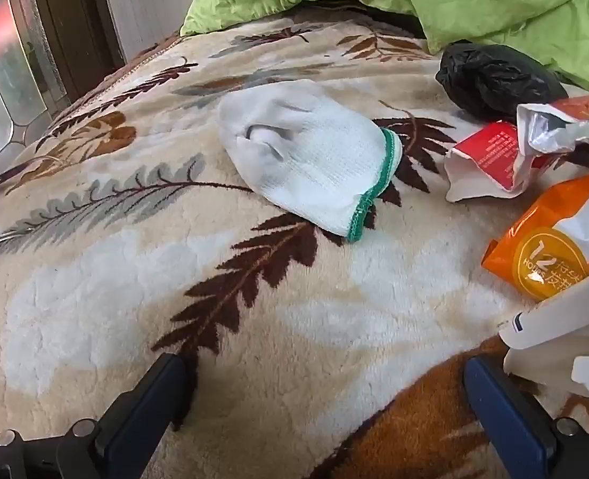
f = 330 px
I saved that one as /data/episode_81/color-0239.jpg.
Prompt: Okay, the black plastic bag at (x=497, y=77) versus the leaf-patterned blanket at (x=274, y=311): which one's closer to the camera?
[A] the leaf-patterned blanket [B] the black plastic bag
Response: A

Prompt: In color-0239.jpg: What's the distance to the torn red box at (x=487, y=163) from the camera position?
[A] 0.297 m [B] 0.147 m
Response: B

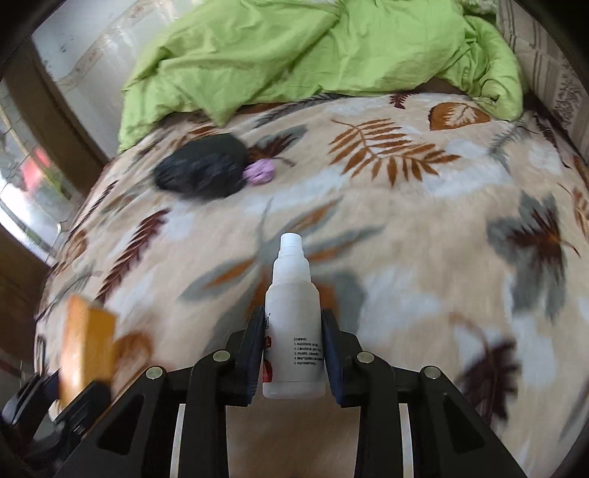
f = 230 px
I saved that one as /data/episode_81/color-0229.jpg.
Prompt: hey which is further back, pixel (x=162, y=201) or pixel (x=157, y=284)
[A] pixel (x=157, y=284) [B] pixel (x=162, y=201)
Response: B

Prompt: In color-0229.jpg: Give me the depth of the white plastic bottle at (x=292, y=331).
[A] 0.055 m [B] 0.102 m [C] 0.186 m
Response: B

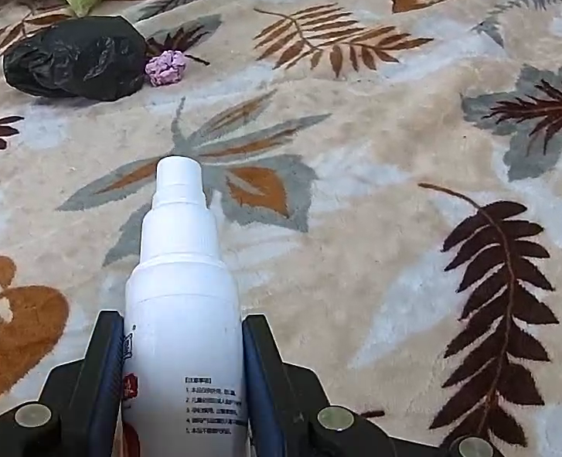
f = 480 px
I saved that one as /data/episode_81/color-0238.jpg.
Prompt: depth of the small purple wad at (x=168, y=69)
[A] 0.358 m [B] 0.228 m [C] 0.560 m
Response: A

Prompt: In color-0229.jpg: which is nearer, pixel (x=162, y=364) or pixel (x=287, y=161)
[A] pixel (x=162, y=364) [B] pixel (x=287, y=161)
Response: A

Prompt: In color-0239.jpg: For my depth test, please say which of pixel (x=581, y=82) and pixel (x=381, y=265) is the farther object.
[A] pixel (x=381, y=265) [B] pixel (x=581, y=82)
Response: B

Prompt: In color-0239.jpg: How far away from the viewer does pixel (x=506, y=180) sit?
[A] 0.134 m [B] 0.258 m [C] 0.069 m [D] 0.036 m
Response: A

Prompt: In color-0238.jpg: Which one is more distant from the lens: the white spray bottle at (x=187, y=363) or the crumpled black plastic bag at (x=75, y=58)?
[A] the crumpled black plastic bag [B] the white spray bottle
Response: A

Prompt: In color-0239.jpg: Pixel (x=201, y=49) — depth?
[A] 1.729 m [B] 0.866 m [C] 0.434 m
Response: C

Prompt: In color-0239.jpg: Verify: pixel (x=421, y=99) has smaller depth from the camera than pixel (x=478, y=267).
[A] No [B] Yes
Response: A

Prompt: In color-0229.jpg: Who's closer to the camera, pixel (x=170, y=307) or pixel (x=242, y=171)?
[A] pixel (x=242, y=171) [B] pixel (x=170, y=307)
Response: B

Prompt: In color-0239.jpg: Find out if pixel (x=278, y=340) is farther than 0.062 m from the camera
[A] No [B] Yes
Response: B

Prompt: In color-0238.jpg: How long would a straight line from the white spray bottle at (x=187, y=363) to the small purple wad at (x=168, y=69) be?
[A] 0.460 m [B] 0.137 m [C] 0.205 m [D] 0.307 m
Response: D

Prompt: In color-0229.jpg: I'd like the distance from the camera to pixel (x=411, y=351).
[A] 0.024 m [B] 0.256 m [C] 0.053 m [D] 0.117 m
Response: D

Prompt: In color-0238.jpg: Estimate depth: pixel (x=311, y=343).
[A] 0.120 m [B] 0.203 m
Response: B

